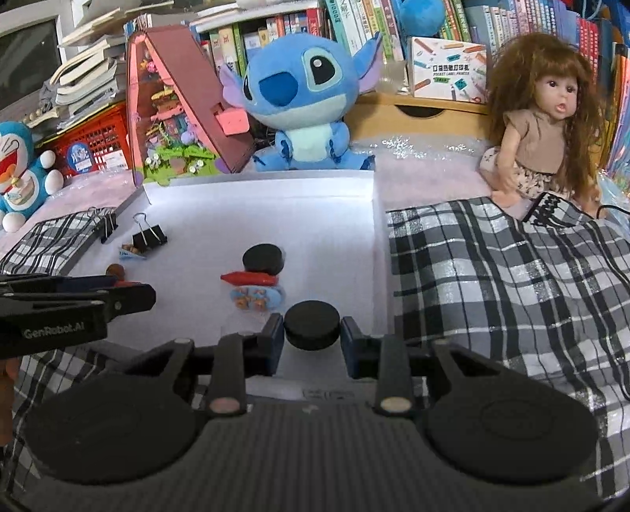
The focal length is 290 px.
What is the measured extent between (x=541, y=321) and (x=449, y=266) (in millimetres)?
91

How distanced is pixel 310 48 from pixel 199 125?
17.3 cm

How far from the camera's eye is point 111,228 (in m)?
0.288

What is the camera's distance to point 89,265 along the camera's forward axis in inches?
9.91

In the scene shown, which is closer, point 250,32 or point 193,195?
point 193,195

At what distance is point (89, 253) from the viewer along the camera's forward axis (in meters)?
0.255

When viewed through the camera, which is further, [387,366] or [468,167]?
[468,167]

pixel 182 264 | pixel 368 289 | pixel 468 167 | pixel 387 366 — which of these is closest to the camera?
pixel 387 366

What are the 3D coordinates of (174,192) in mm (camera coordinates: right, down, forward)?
(-171, -74, 336)

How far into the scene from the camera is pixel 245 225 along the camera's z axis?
28.7 centimetres

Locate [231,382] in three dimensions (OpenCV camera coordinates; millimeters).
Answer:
(-19, 32, 65)

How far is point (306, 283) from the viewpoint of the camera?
22.5 centimetres

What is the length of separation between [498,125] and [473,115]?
52 millimetres

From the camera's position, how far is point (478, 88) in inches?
13.44

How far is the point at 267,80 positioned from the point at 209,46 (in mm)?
220

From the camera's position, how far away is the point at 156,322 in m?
0.204

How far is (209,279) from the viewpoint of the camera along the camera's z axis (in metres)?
0.236

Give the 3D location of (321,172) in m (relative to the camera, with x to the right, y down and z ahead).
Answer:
(0.012, -0.083, 0.305)

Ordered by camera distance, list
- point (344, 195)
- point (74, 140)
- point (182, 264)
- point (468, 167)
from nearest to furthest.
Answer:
point (182, 264), point (344, 195), point (468, 167), point (74, 140)

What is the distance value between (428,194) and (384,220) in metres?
0.121

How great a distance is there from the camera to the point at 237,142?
40.4cm

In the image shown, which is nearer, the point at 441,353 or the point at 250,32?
the point at 441,353

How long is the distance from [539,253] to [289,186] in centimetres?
26.7
